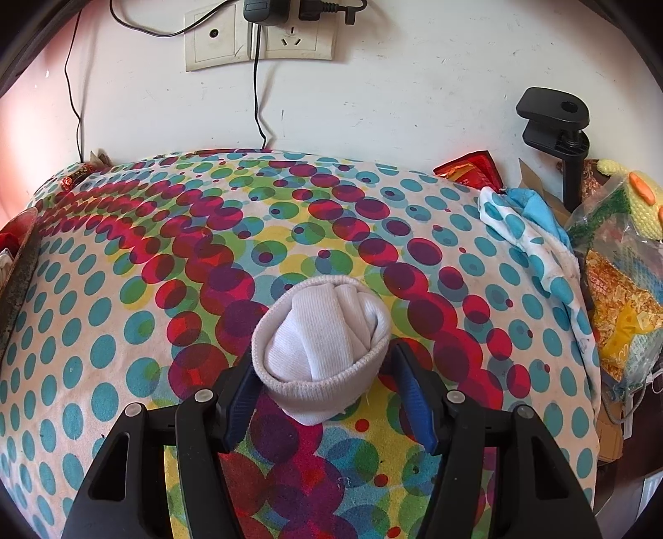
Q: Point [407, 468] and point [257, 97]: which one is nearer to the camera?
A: Point [407, 468]
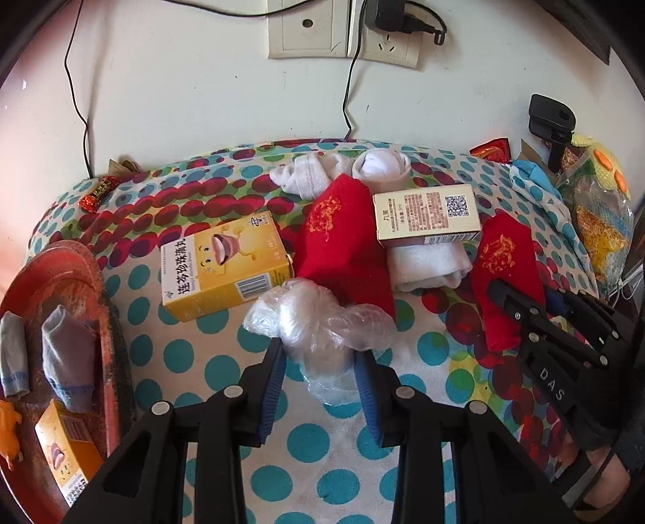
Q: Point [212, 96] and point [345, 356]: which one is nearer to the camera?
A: Point [345, 356]
